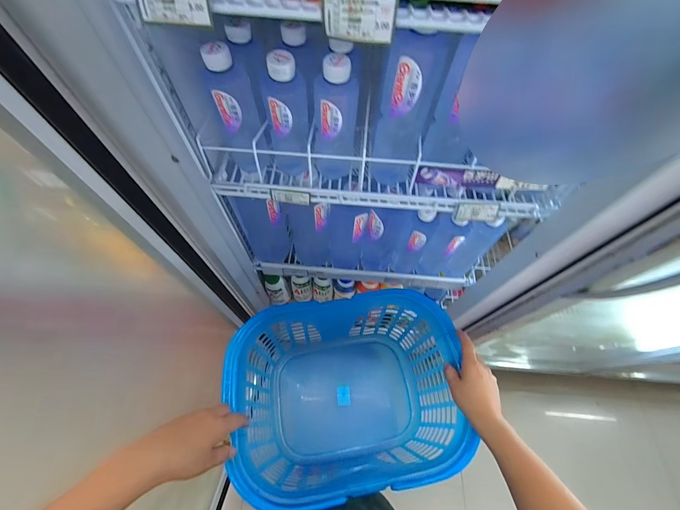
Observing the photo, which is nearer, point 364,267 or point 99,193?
point 99,193

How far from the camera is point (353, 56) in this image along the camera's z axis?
1.280 feet

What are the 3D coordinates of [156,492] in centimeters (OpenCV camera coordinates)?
(-34.9, 45.2, 56.3)

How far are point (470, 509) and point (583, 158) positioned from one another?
3.948 feet

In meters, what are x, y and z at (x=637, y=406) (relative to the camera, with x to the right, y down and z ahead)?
(1.204, 0.612, 1.199)

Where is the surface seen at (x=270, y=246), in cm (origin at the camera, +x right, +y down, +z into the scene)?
(-17.3, -2.1, 74.0)

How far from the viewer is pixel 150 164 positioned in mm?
352

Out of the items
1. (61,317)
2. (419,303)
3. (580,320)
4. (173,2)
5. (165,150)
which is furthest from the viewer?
(580,320)

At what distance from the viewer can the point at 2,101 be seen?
20.9cm

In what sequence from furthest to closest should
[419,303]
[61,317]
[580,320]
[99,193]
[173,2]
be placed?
[580,320] → [61,317] → [419,303] → [99,193] → [173,2]

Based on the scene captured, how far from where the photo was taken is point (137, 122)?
1.038ft

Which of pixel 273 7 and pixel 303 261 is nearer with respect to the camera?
pixel 273 7

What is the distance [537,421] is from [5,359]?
6.589 feet

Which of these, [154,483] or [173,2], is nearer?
[173,2]

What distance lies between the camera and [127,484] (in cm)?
28.8

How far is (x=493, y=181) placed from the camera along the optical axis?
0.444 meters

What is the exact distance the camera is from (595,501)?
1323mm

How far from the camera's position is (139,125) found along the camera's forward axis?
0.320 metres

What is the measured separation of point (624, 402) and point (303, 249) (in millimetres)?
1502

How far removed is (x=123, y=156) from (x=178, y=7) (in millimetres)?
167

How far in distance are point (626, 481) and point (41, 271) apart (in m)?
2.124

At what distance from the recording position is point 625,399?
4.014ft

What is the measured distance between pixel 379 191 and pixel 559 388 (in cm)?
150.0
